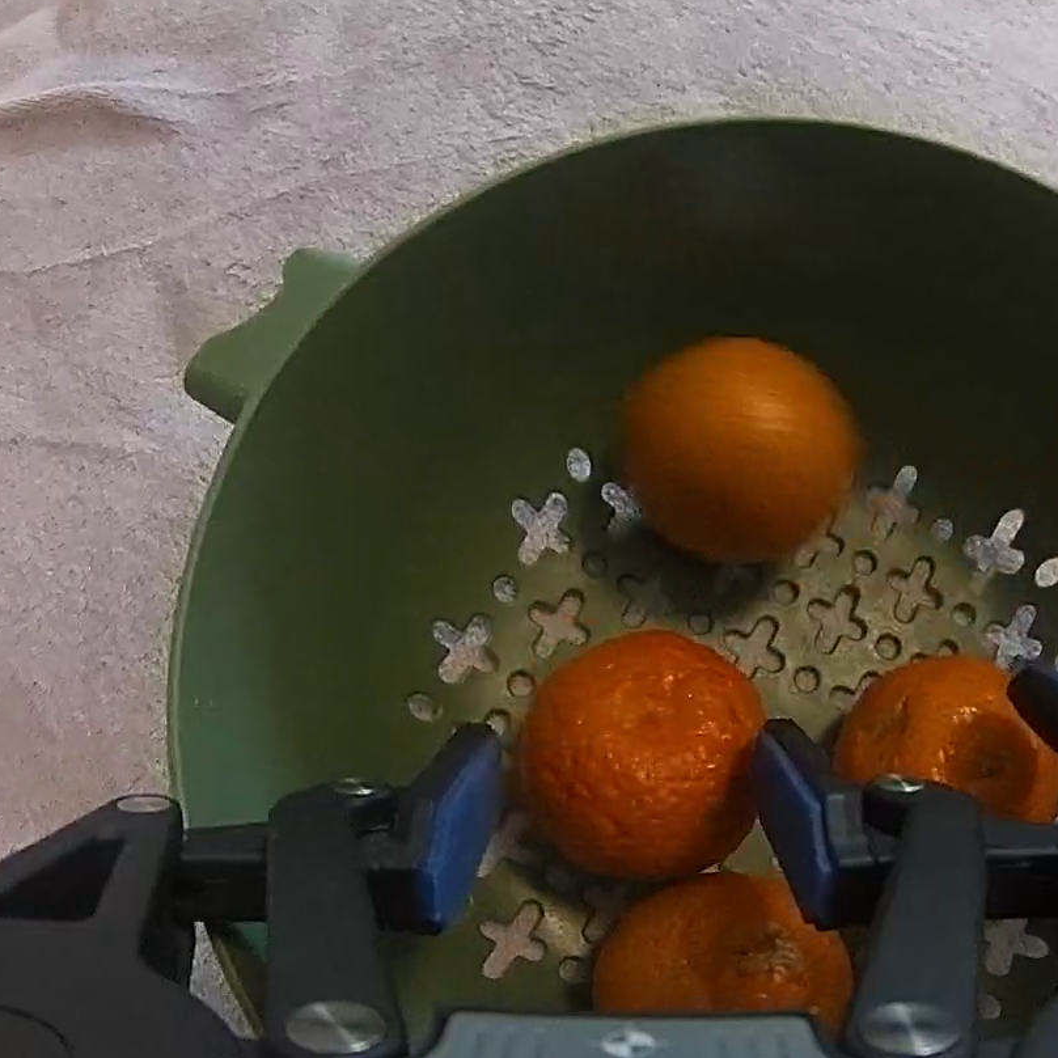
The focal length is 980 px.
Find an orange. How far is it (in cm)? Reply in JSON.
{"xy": [740, 444], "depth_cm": 17.6}
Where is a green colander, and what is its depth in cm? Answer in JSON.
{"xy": [420, 527], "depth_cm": 18.1}
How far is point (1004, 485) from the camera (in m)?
0.209
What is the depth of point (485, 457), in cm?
19.1
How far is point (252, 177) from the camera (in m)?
0.253
